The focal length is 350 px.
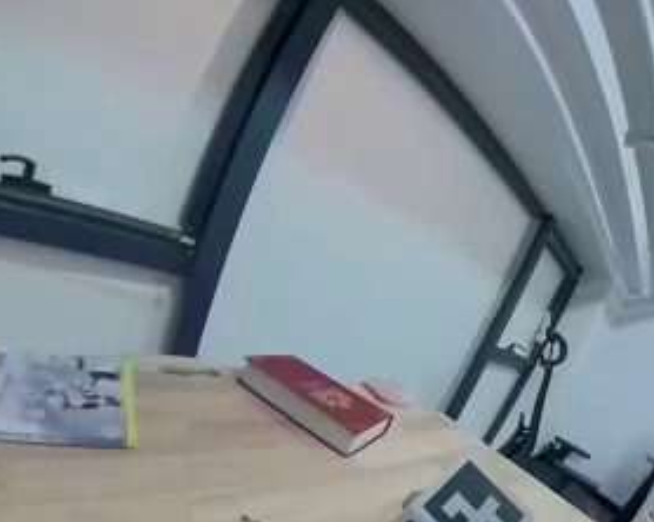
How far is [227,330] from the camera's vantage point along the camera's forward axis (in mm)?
1104

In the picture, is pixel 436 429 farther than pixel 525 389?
No

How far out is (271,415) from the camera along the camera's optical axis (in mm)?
575

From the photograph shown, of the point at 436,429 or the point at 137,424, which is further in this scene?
the point at 436,429

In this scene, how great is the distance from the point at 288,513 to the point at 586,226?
7.393 feet

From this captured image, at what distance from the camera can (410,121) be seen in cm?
132.3

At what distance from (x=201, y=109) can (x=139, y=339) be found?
64.1 cm

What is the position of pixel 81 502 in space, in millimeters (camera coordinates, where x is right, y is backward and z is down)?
(-248, -255, 211)

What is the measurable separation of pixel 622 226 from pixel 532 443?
154.8 centimetres

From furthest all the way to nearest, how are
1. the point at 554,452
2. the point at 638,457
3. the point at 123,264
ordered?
the point at 638,457
the point at 554,452
the point at 123,264

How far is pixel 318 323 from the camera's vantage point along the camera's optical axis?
4.293 feet

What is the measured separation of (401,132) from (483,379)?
1.773m

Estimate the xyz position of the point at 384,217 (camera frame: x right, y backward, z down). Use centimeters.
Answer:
(21.4, -136.7, -16.9)

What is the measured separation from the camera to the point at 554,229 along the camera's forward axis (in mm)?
2041

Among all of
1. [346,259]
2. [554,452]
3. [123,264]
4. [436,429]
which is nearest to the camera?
[436,429]

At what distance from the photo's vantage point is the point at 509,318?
1997 millimetres

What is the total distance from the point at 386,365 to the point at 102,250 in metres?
1.240

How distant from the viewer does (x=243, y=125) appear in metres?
0.928

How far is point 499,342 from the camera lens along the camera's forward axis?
86.44 inches

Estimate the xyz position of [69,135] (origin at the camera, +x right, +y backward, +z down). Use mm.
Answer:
(-595, -773, -326)

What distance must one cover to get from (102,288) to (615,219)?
2.620 meters

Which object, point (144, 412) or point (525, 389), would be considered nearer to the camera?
point (144, 412)

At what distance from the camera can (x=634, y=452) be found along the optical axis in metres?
2.207
